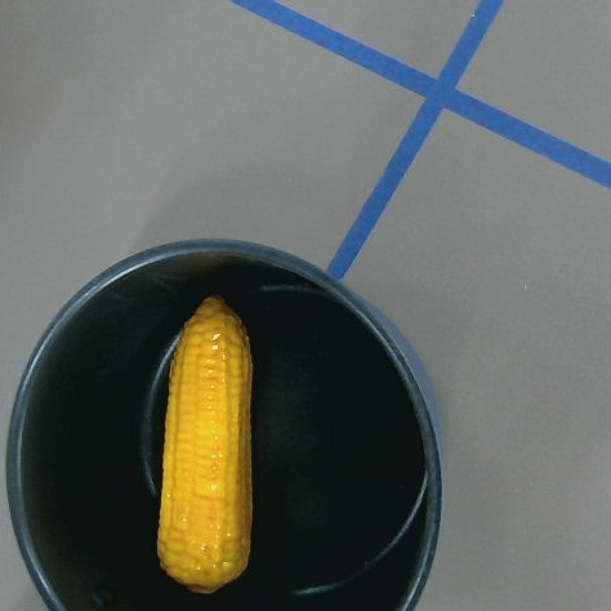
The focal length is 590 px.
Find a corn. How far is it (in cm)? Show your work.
Location: (203, 540)
Opposite edges: (200, 592), (220, 296)
Span in the image = √((220 - 200)² + (592 - 296)²) = 297 px
Actual span ≈ 13.7 cm
Distance = focal length × actual span / span in the image = 590 × 13.7 / 297 = 27.2 cm
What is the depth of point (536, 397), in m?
0.28
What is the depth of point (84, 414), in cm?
27.2
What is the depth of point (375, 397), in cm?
28.9
